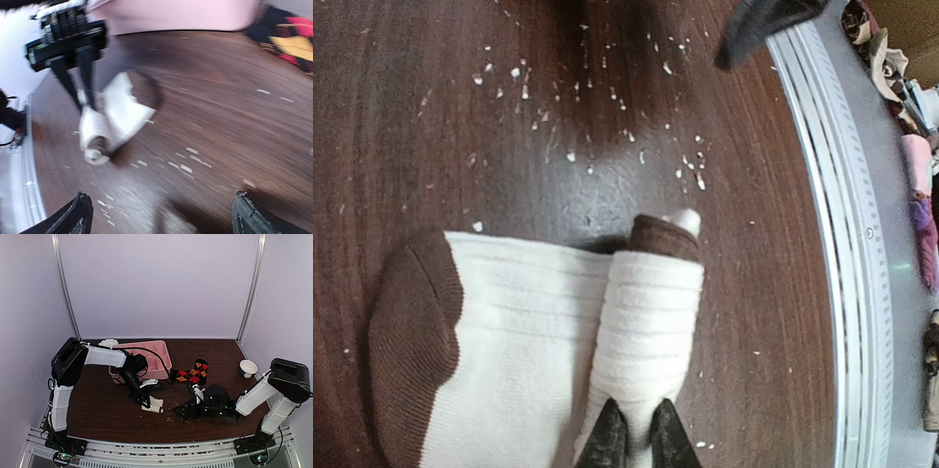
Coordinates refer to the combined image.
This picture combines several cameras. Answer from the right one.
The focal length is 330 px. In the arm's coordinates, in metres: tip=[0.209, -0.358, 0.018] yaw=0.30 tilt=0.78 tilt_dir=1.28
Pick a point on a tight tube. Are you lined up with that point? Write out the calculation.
Tight tube: at (648, 321)
Going straight down, the gripper lands at: (638, 413)
Gap right in the picture ≈ -0.004 m
Gap up in the picture ≈ 0.030 m
Picture right, in the arm's axes = (cos(yaw), sin(yaw)) = (cos(0.30), sin(0.30)) = (0.955, 0.296)
Picture up, in the arm's axes = (-sin(yaw), cos(yaw)) = (-0.296, 0.955)
Move = gap right × picture right + gap up × picture up = -0.004 × (0.955, 0.296) + 0.030 × (-0.296, 0.955) = (-0.013, 0.027) m
Target = tip + move = (0.209, -0.358) + (-0.013, 0.027) = (0.196, -0.331) m
Length of the move = √((-0.013)² + 0.027²) = 0.030 m
Lined up (within 0.02 m)? 0.030 ≥ 0.02, so no
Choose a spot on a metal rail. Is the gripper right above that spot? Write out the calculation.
Metal rail: at (841, 292)
Going straight down, the gripper lands at: (638, 413)
Gap right in the picture ≈ 0.177 m
Gap up in the picture ≈ 0.040 m
Picture right, in the arm's axes = (cos(yaw), sin(yaw)) = (cos(0.30), sin(0.30)) = (0.955, 0.296)
Picture up, in the arm's axes = (-sin(yaw), cos(yaw)) = (-0.296, 0.955)
Move = gap right × picture right + gap up × picture up = 0.177 × (0.955, 0.296) + 0.040 × (-0.296, 0.955) = (0.157, 0.091) m
Target = tip + move = (0.209, -0.358) + (0.157, 0.091) = (0.366, -0.267) m
Length of the move = √(0.157² + 0.091²) = 0.181 m
Lined up (within 0.02 m)? 0.181 ≥ 0.02, so no
